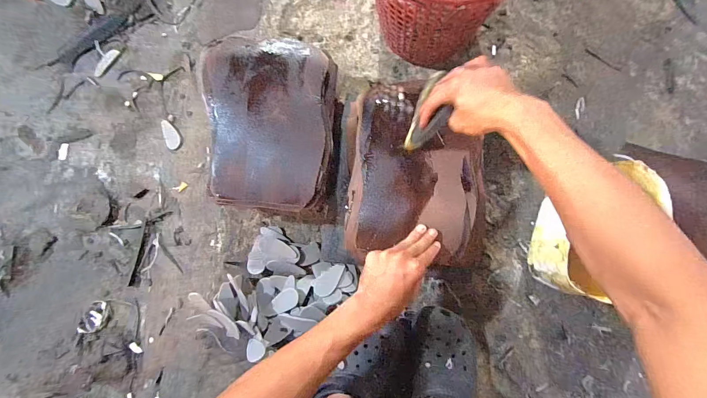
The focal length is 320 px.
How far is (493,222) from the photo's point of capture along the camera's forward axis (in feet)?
1.890

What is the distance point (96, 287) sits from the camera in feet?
2.133

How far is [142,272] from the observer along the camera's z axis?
2.125 ft

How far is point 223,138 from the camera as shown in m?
0.510

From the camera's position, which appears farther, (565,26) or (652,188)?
(565,26)

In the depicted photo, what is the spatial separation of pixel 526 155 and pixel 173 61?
0.729 meters

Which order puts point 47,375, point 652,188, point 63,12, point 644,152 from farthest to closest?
point 63,12
point 47,375
point 644,152
point 652,188

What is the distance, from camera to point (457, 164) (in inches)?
19.94

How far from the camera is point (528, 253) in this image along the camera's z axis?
1.807ft

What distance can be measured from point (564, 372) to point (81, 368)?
886 mm

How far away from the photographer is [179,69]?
699 millimetres

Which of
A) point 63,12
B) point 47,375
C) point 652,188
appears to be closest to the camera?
point 652,188

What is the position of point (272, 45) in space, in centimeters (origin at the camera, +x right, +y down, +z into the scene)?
(-13.3, -25.2, 52.5)

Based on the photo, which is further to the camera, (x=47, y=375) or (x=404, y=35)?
(x=47, y=375)

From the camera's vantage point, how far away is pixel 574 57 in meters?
0.597

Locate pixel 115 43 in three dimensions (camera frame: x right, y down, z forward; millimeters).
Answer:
(-532, -347, 717)

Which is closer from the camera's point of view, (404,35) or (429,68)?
(404,35)

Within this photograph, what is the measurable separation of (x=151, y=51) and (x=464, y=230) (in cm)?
75.7

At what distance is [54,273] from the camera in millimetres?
663

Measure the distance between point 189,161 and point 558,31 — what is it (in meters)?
0.771

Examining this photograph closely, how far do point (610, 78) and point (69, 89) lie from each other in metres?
1.111

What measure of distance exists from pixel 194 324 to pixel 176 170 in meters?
0.312

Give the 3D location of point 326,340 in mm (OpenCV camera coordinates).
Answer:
(-33, 170, 386)
